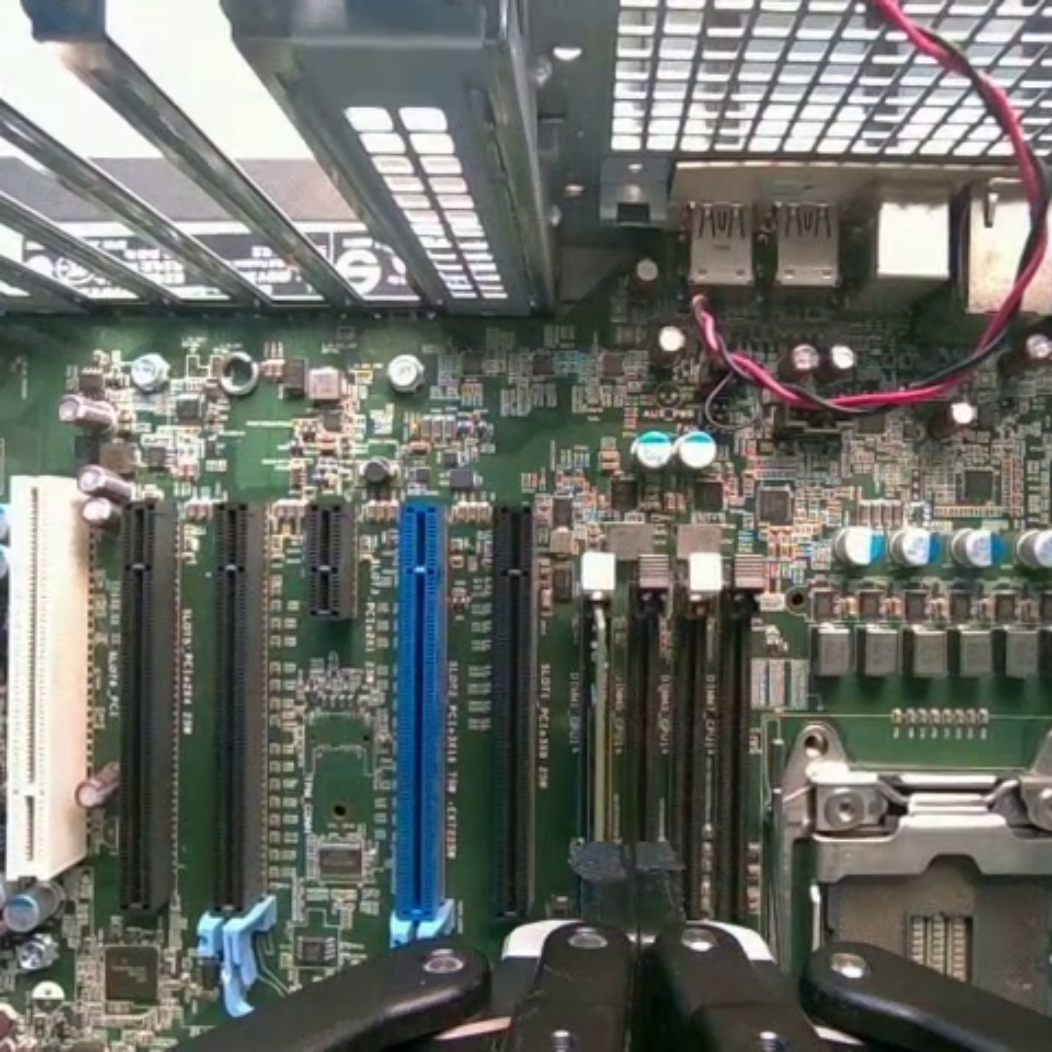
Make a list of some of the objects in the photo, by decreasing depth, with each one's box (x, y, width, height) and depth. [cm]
black PCIe slot: [714, 592, 42, 331]; 19.2 cm
black PCIe slot: [491, 506, 46, 412]; 19.0 cm
silver cylindrical capacitor: [2, 881, 62, 53]; 18.7 cm
black PCIe slot: [213, 504, 54, 408]; 18.7 cm
black PCIe slot: [118, 500, 60, 416]; 18.7 cm
black RAM slot: [305, 500, 52, 120]; 18.6 cm
blue PCIe slot: [390, 500, 66, 445]; 18.5 cm
white PCI slot: [4, 476, 86, 403]; 18.5 cm
silver cylindrical capacitor: [75, 761, 46, 48]; 18.5 cm
silver cylindrical capacitor: [77, 465, 63, 39]; 18.4 cm
silver cylindrical capacitor: [57, 392, 61, 42]; 18.4 cm

